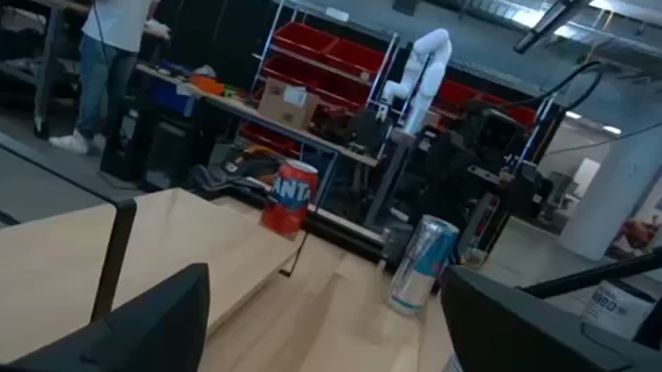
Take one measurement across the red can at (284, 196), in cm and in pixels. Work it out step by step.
True size: about 6.1 cm
Endpoints: (269, 191), (307, 204)
Apparent size = sqrt((307 - 269)^2 + (204 - 191)^2) = 40 px
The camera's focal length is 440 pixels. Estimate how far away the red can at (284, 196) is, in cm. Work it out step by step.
Distance = focal length * true size / apparent size = 440 * 6.1 / 40 = 67.1 cm
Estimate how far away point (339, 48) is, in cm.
369.7
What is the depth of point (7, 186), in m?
2.386
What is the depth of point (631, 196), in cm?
423.8
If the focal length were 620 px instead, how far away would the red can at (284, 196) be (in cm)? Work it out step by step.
Distance = focal length * true size / apparent size = 620 * 6.1 / 40 = 94.5 cm
